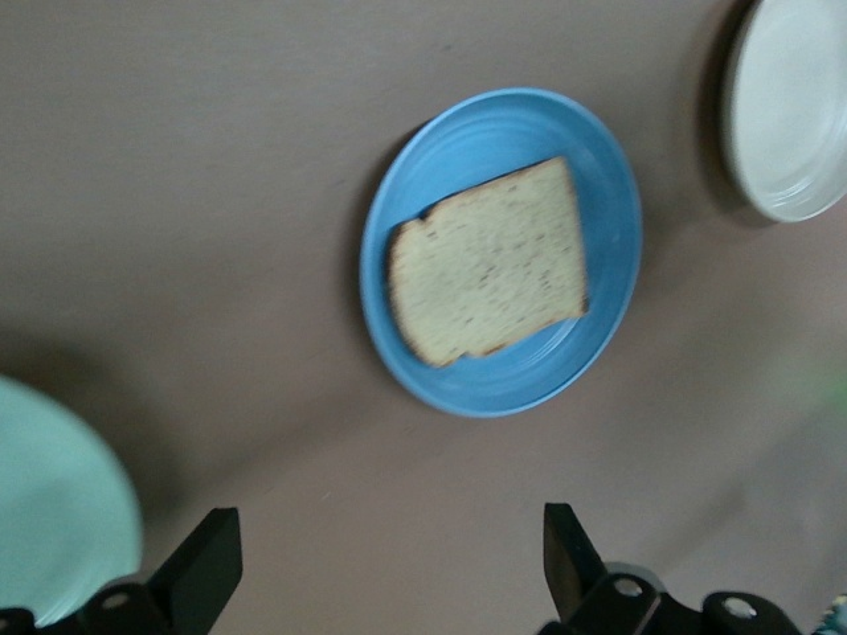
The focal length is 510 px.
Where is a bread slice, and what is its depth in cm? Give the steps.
Location: (486, 270)
Edges: (462, 192), (518, 339)
Size in the image = sqrt((518 - 462)^2 + (339 - 192)^2) = 157 px
True size ≈ 10.1 cm
Depth = focal length * true size / size in the image = 510 * 10.1 / 157 = 32.8 cm
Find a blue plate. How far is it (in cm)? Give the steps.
Location: (495, 132)
Edges: (426, 401), (575, 103)
Size in the image = sqrt((575 - 426)^2 + (401 - 103)^2) = 333 px
True size ≈ 19.6 cm
Depth = focal length * true size / size in the image = 510 * 19.6 / 333 = 30.0 cm
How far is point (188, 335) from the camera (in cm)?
26.5
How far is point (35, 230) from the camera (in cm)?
22.6
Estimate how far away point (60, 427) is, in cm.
23.3
